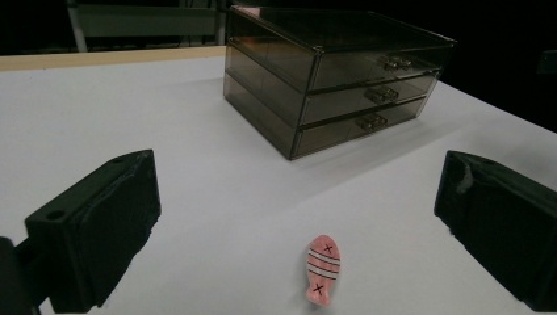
### the depth at the fish at (322, 269)?
Maybe 17.9cm.

### Estimate depth: the surface at (255, 298).
I'd estimate 16.7cm.

### Now determine: the surface at (189, 21) or the surface at (155, 59), which is farther from the camera?
The surface at (189, 21) is further.

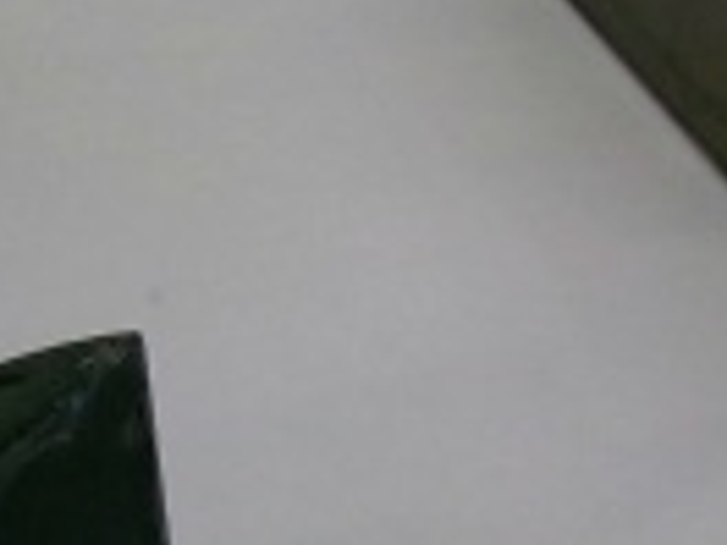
### the depth at the surface at (531, 542)?
Maybe 17.5cm.

### Estimate depth: the surface at (360, 156).
I'd estimate 24.4cm.

### Now determine: the surface at (145, 162) or the surface at (674, 371), which is farther from the camera?
The surface at (145, 162) is further.

